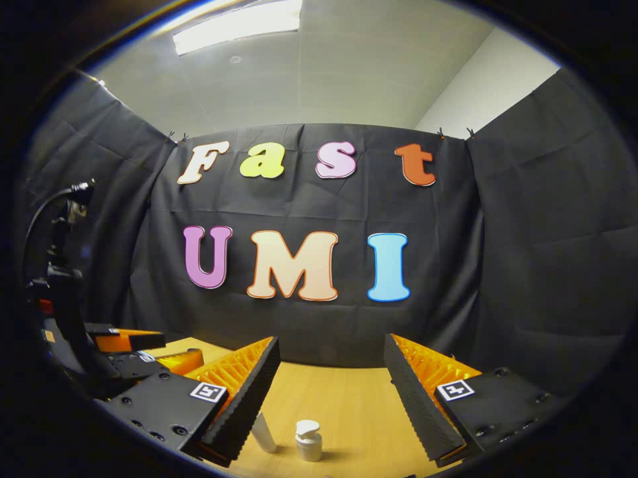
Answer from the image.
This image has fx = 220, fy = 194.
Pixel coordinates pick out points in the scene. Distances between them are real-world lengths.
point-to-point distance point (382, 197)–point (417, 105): 202.7 cm
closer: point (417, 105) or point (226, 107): Point (417, 105)
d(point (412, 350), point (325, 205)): 86.3 cm
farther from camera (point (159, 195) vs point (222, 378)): Point (159, 195)
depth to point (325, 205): 93.8 cm
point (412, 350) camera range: 11.3 cm
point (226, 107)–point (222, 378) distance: 323.5 cm
